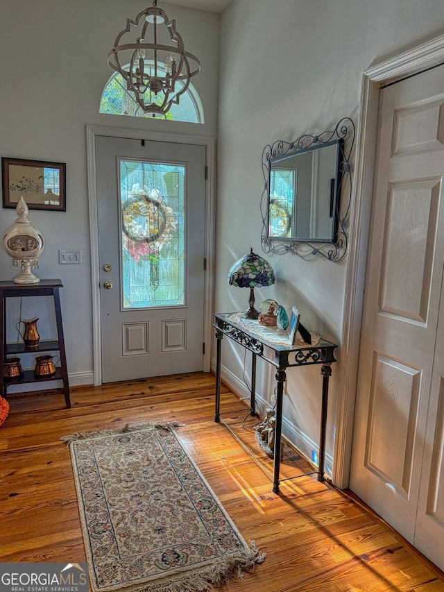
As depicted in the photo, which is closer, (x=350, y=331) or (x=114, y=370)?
(x=350, y=331)

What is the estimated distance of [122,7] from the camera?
126 inches

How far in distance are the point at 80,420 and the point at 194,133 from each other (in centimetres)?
247

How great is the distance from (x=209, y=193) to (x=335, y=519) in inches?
106

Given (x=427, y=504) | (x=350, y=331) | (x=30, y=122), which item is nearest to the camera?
(x=427, y=504)

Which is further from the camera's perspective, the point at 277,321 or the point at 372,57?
the point at 277,321

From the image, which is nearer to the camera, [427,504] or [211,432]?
[427,504]

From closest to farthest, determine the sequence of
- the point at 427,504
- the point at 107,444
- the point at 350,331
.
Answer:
the point at 427,504
the point at 350,331
the point at 107,444

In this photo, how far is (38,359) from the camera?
3.18m

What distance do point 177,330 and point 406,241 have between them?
239 cm

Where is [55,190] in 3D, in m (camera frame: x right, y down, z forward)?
(-1.29, -0.81, 3.24)

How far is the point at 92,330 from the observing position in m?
3.52

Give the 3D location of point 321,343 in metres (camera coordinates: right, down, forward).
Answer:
(0.52, 0.25, 2.20)

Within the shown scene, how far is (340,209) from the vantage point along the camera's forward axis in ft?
7.06

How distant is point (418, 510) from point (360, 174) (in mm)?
1531

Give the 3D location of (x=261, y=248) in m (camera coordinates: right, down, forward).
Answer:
(0.28, -0.34, 2.96)

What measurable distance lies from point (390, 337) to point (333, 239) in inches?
22.9

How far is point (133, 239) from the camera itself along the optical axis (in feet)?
11.5

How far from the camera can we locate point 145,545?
1819 millimetres

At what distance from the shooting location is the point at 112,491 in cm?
218

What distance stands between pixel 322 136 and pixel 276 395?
1429 millimetres

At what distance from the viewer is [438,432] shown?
1.71 metres

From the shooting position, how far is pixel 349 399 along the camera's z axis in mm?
2162
